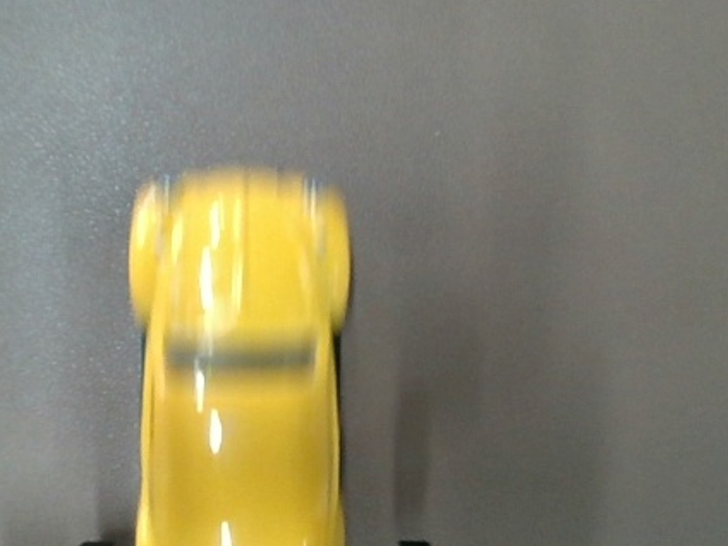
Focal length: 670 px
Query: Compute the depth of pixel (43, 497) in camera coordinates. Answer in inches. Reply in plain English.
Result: Roughly 5.8 in from the viewpoint.
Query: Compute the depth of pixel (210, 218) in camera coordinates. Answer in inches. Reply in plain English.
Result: Roughly 4.9 in from the viewpoint.
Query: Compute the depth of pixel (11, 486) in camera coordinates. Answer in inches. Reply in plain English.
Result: Roughly 5.7 in from the viewpoint.
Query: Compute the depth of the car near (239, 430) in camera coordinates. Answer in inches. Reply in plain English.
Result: Roughly 4.7 in from the viewpoint.
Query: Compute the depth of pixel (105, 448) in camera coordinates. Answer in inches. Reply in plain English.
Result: Roughly 5.9 in from the viewpoint.
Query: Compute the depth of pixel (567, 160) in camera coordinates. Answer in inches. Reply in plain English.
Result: Roughly 6.7 in from the viewpoint.
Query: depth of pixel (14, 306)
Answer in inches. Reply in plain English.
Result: The depth is 5.8 in.
